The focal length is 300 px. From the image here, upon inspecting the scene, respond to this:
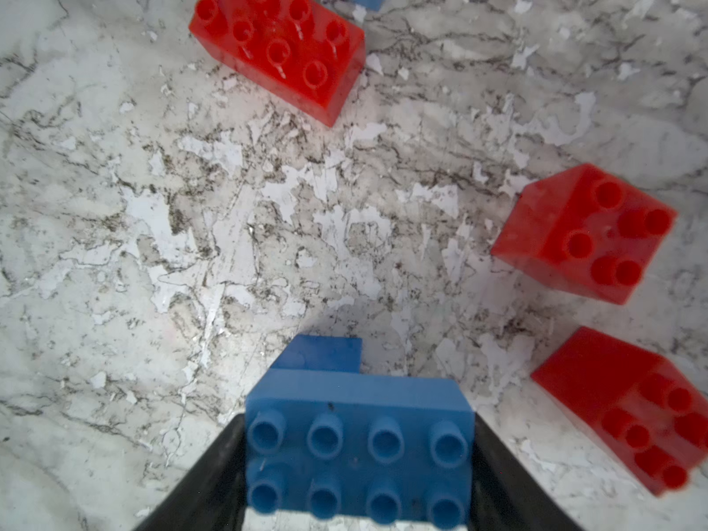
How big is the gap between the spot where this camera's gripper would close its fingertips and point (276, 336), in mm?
60

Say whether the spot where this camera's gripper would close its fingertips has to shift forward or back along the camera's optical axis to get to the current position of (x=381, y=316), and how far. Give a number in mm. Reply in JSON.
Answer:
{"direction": "forward", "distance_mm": 43}

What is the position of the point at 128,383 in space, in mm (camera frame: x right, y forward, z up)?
(-113, 147, -55)

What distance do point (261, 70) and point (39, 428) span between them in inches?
7.85

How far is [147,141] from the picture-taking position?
0.139 m

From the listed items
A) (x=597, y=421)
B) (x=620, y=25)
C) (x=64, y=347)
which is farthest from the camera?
(x=64, y=347)

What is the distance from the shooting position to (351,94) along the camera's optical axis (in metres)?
0.133

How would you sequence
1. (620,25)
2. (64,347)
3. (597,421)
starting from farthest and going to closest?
(64,347)
(620,25)
(597,421)

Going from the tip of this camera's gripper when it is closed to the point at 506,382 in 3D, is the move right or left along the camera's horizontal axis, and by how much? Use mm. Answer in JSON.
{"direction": "right", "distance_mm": 71}

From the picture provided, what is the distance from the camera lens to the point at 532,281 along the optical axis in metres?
0.134

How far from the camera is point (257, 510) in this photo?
0.067m

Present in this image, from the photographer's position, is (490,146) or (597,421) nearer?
(597,421)

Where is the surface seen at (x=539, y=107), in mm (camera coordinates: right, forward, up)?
(80, 129, 63)

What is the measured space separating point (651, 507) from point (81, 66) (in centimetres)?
32.6

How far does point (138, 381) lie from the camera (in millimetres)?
146

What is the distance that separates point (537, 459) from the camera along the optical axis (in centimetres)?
13.8

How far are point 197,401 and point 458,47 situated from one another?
0.639 ft

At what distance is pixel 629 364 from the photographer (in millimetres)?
104

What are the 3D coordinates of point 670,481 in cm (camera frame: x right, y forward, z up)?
(10.0, 9.6, -6.4)

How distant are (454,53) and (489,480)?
0.145 meters

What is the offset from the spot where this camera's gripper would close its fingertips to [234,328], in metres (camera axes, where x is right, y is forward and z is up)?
(-0.056, 0.046, 0.022)

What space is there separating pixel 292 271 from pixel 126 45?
0.126m

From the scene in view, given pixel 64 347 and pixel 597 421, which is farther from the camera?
pixel 64 347

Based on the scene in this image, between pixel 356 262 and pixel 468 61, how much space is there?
0.311ft

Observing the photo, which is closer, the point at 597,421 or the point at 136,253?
the point at 597,421

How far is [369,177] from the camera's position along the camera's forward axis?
13.5cm

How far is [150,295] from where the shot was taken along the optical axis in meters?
0.143
